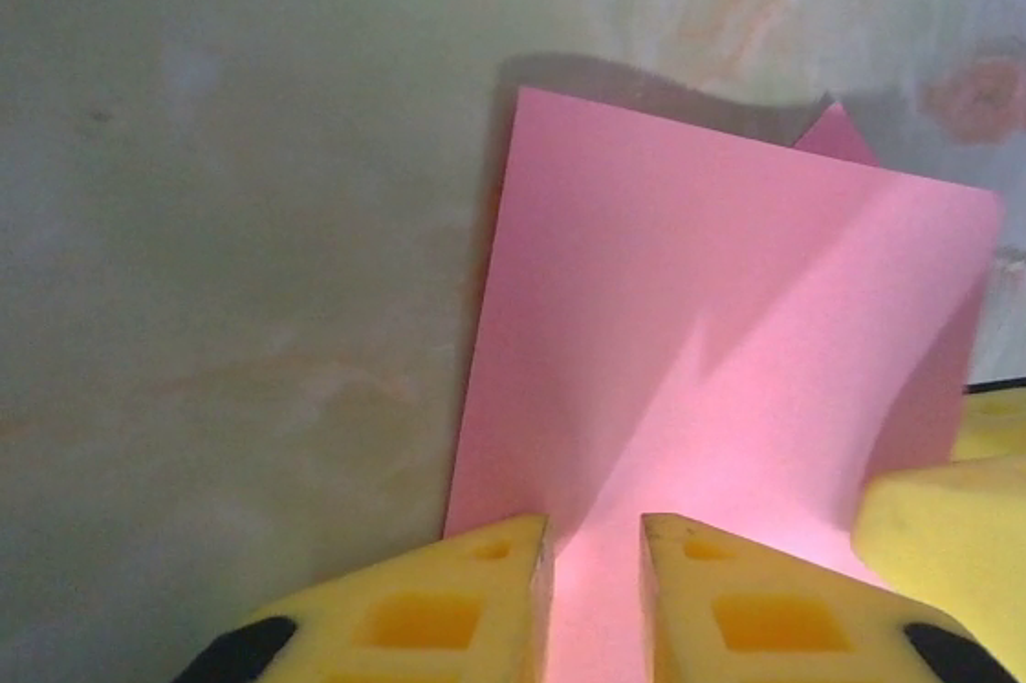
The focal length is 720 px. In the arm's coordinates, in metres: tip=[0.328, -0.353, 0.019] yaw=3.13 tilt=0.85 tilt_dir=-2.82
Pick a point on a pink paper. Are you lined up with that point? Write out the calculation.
Pink paper: pixel (715, 314)
Where the gripper would land if lowered straight down: (590, 500)
Error right in the image ≈ 0.023 m
Error up in the image ≈ 0.021 m
Image right, in the arm's axes = (cos(yaw), sin(yaw)) = (cos(3.13), sin(3.13)) = (-1.000, 0.012)
Image up, in the arm's axes = (-sin(yaw), cos(yaw)) = (-0.012, -1.000)
Move = error right × image right + error up × image up = 0.023 × (-1.000, 0.012) + 0.021 × (-0.012, -1.000) = (-0.023, -0.021) m
Target = tip + move = (0.328, -0.353) + (-0.023, -0.021) = (0.305, -0.374) m
Length of the move = √((-0.023)² + (-0.021)²) = 0.031 m
Lined up (within 0.02 m)? 0.031 ≥ 0.02, so no
